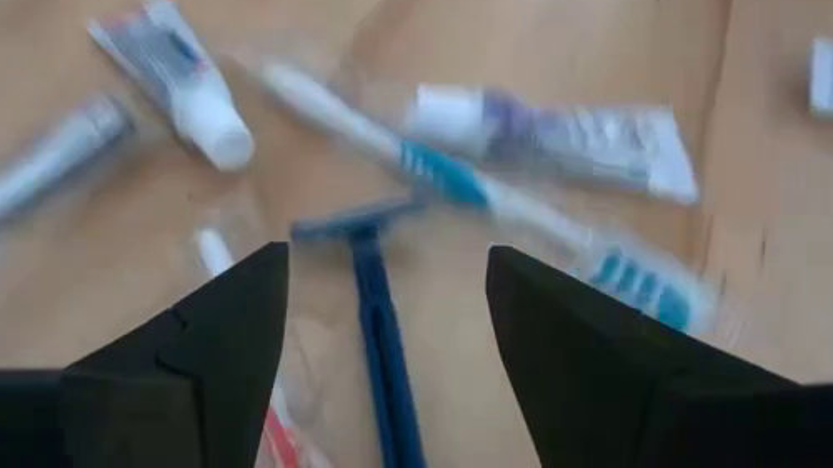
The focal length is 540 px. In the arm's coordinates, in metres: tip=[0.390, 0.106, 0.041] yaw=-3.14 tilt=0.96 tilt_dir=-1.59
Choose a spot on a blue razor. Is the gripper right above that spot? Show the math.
Blue razor: pixel (375, 297)
Where the gripper would land: (382, 336)
Error right in the image ≈ -0.002 m
Error up in the image ≈ 0.011 m
Image right, in the arm's axes = (cos(yaw), sin(yaw)) = (cos(-3.14), sin(-3.14)) = (-1.000, -0.002)
Image up, in the arm's axes = (-sin(yaw), cos(yaw)) = (0.002, -1.000)
Move = error right * image right + error up * image up = -0.002 * (-1.000, -0.002) + 0.011 * (0.002, -1.000) = (0.002, -0.011) m
Target = tip + move = (0.390, 0.106) + (0.002, -0.011) = (0.392, 0.095) m
Length of the move = sqrt(0.002^2 + (-0.011)^2) = 0.011 m
Lined up (within 0.02 m)? 0.011 < 0.02, so yes
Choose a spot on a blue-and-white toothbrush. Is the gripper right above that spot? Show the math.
Blue-and-white toothbrush: pixel (488, 194)
Where the gripper would land: (382, 336)
Error right in the image ≈ 0.035 m
Error up in the image ≈ 0.044 m
Image right, in the arm's axes = (cos(yaw), sin(yaw)) = (cos(-3.14), sin(-3.14)) = (-1.000, -0.002)
Image up, in the arm's axes = (-sin(yaw), cos(yaw)) = (0.002, -1.000)
Move = error right * image right + error up * image up = 0.035 * (-1.000, -0.002) + 0.044 * (0.002, -1.000) = (-0.035, -0.044) m
Target = tip + move = (0.390, 0.106) + (-0.035, -0.044) = (0.355, 0.062) m
Length of the move = sqrt((-0.035)^2 + (-0.044)^2) = 0.056 m
Lined up (within 0.02 m)? 0.056 >= 0.02, so no
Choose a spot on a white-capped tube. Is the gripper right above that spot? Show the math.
White-capped tube: pixel (180, 79)
Where the gripper would land: (382, 336)
Error right in the image ≈ -0.065 m
Error up in the image ≈ 0.077 m
Image right, in the arm's axes = (cos(yaw), sin(yaw)) = (cos(-3.14), sin(-3.14)) = (-1.000, -0.002)
Image up, in the arm's axes = (-sin(yaw), cos(yaw)) = (0.002, -1.000)
Move = error right * image right + error up * image up = -0.065 * (-1.000, -0.002) + 0.077 * (0.002, -1.000) = (0.065, -0.077) m
Target = tip + move = (0.390, 0.106) + (0.065, -0.077) = (0.455, 0.029) m
Length of the move = sqrt(0.065^2 + (-0.077)^2) = 0.101 m
Lined up (within 0.02 m)? 0.101 >= 0.02, so no
